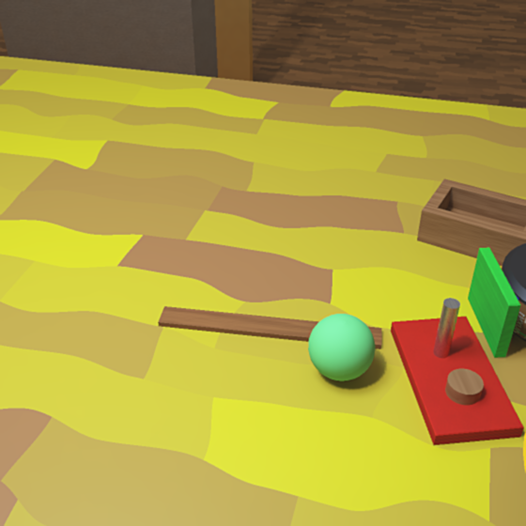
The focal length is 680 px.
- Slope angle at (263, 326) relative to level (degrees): 0 deg
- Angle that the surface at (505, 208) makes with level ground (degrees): 90 deg
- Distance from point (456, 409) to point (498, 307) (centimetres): 7.2 centimeters
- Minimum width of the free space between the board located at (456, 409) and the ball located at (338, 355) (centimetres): 2.2 centimeters
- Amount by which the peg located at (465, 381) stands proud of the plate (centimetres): 0.9 centimeters
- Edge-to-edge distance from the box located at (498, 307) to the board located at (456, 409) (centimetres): 0.8 centimeters
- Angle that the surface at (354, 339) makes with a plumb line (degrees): 54 deg
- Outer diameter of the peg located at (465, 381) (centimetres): 1.9 centimeters
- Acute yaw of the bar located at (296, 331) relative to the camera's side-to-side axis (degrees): 9 deg
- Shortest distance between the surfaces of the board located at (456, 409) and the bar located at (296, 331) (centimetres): 0.6 centimeters
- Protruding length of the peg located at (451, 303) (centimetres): 3.9 centimeters
